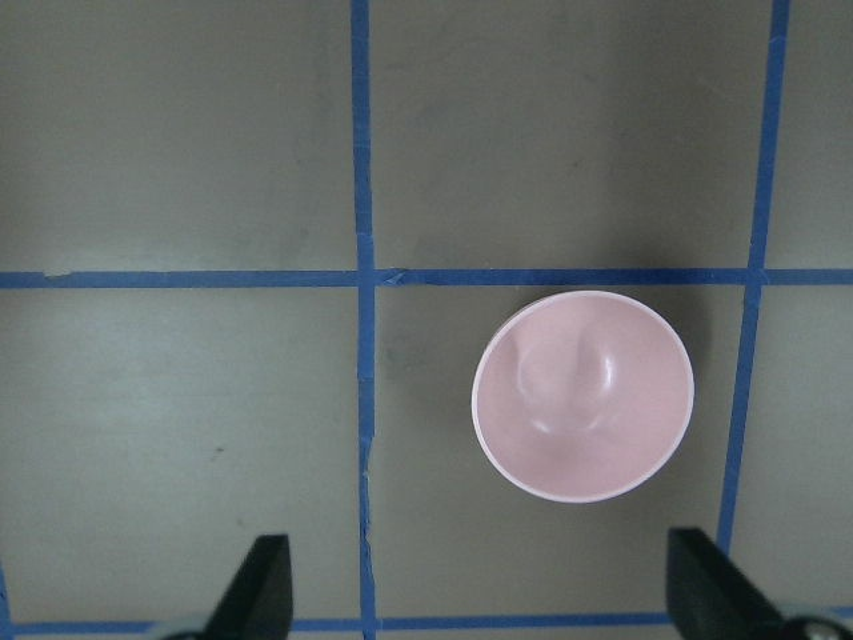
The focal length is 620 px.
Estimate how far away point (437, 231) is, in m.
0.363
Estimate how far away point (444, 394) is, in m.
0.385
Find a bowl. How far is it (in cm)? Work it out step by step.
Pixel: (581, 396)
Opposite edges: (472, 396), (692, 396)
Size in pixels = 692 - 472 = 220 px
Actual size ≈ 12.3 cm
Depth = focal length × actual size / size in pixels = 620 × 12.3 / 220 = 34.7 cm
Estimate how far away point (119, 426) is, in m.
0.381
